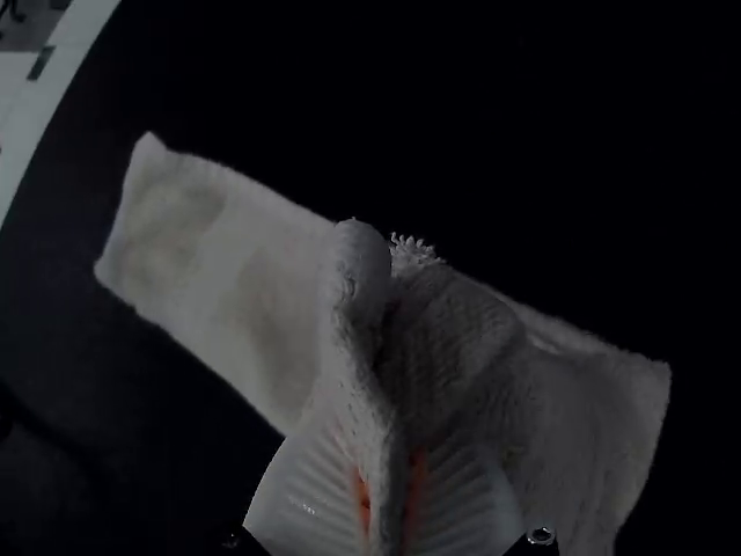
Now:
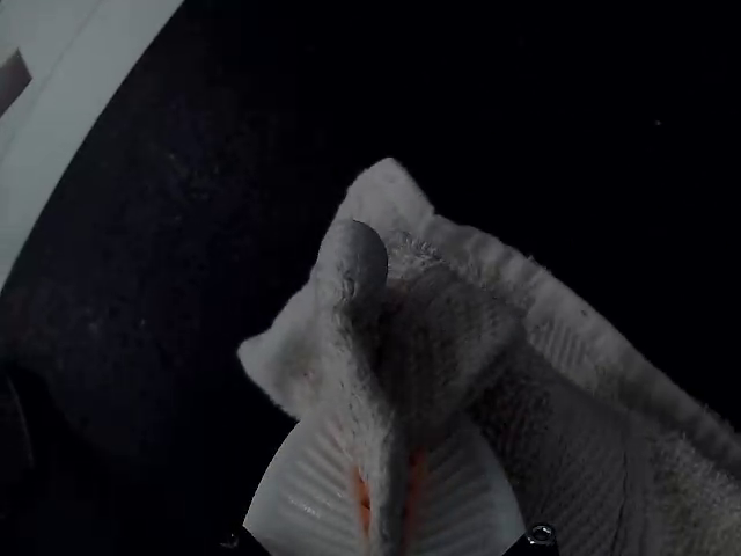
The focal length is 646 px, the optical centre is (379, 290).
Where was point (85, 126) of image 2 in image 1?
[11, 196]
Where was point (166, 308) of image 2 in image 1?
[69, 288]
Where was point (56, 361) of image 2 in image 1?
[6, 355]
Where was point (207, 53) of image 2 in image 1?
[83, 124]
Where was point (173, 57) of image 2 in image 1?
[62, 133]
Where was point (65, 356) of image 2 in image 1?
[12, 348]
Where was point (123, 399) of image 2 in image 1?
[48, 356]
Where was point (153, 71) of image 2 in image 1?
[51, 145]
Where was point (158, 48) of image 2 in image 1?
[52, 129]
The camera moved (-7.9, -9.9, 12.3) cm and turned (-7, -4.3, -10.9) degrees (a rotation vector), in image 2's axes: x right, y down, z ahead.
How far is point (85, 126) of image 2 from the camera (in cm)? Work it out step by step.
Same point in image 1: (11, 196)
Lens distortion: too large to triangulate
Estimated depth ≈ 39.8 cm
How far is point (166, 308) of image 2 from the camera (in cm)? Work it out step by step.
Same point in image 1: (69, 288)
Lens distortion: too large to triangulate
Estimated depth ≈ 29.4 cm
